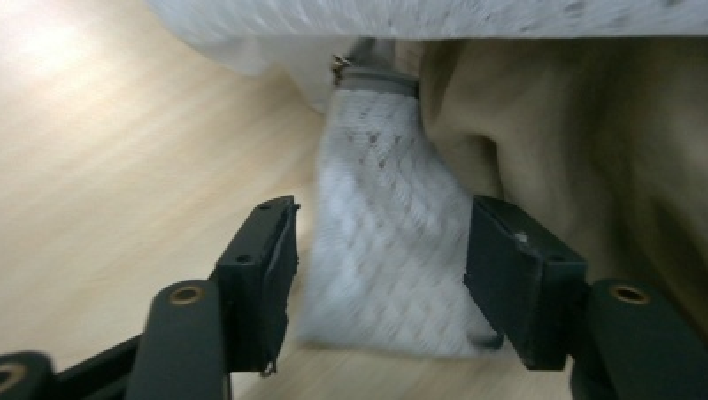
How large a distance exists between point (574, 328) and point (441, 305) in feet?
0.106

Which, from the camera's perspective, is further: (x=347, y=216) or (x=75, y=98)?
(x=75, y=98)

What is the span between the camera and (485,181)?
10.0 centimetres

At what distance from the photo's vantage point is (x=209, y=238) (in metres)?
0.122

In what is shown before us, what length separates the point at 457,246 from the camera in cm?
9.9

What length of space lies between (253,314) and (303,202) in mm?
50

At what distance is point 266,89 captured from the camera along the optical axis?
147 mm

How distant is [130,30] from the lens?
0.511 ft

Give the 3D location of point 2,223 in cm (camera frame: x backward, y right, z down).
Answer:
(-12.1, -11.1, 0.8)

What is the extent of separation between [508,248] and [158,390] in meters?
0.065

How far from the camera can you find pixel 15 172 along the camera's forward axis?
12.8cm

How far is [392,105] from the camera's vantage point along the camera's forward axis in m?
0.106

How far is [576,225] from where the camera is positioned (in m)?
0.094

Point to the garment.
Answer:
(600, 135)

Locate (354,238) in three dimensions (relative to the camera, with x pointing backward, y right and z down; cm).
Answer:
(-9.7, 0.0, 1.0)

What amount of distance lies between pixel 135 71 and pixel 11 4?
6.7 cm

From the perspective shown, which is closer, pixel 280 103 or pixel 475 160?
pixel 475 160

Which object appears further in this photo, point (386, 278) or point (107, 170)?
point (107, 170)
